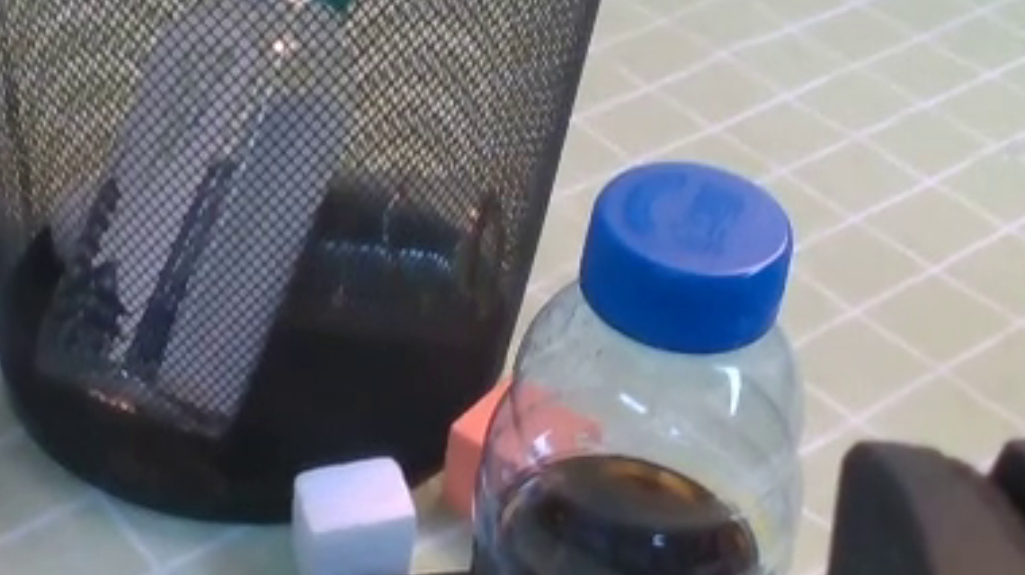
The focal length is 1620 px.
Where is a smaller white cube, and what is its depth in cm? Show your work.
Pixel: (357, 519)
Edges: (293, 531), (413, 512)
Size in pixels = √((413 - 293)² + (531 - 512)²) = 121 px
Actual size ≈ 3.7 cm
Depth = focal length · actual size / size in pixels = 1620 · 3.7 / 121 = 49.5 cm
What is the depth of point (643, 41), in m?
0.761
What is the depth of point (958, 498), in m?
0.100
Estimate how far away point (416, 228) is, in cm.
46.0
